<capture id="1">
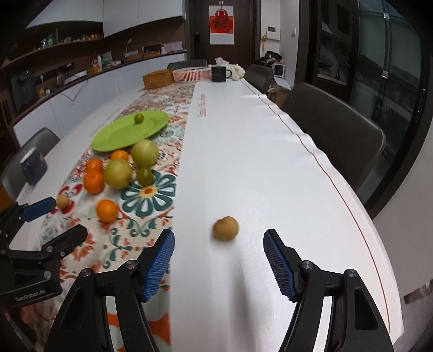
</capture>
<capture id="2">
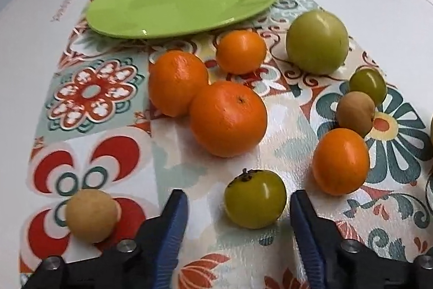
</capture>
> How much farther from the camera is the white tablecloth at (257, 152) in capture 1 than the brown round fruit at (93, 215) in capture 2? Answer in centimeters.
19.6 cm.
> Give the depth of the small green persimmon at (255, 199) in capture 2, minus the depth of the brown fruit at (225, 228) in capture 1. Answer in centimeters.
-5.8 cm.
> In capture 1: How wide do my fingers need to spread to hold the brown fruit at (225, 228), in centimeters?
2.9 cm.
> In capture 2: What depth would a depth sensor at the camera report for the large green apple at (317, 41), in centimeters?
17.0 cm.
